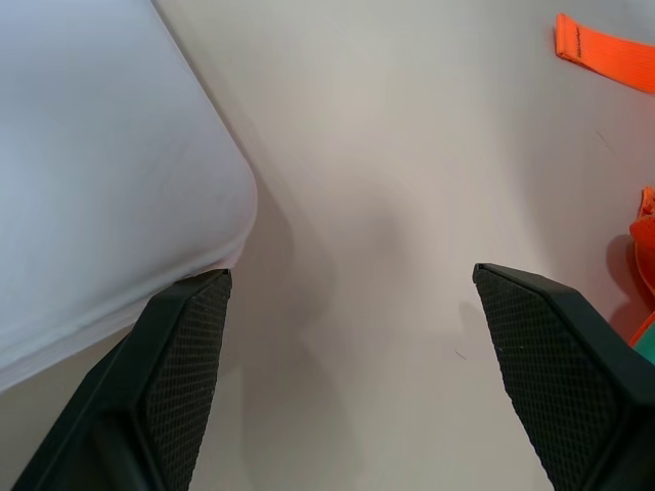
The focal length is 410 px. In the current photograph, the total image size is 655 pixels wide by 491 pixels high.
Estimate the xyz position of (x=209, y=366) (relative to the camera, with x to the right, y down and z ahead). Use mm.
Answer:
(-23, 25, 81)

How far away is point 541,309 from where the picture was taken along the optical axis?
0.073 meters

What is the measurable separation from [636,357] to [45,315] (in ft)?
0.335

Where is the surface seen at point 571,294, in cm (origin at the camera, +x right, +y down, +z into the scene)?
(4.6, 0.9, 7.3)

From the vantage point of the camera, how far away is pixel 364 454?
0.111 m

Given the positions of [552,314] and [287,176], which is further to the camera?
[287,176]

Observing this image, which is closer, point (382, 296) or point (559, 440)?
point (559, 440)

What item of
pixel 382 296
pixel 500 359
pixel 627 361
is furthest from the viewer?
pixel 382 296

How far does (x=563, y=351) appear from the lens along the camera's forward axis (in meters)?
0.067

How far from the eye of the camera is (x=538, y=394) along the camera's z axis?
0.243 ft

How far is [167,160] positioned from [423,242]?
8.7cm

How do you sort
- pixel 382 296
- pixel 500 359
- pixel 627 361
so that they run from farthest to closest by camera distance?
pixel 382 296
pixel 500 359
pixel 627 361

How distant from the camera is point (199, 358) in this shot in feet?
0.247

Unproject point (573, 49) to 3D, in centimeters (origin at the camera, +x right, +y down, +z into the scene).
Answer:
(13.4, -10.4, 21.2)

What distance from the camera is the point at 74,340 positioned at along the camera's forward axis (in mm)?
79

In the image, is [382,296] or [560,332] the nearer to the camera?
[560,332]

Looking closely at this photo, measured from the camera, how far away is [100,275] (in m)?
0.082

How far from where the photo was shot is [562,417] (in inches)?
2.64

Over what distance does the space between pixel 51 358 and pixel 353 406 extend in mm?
76

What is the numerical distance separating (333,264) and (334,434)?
0.049 meters

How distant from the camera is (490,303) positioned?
0.314ft

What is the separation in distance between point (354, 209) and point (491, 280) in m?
0.054
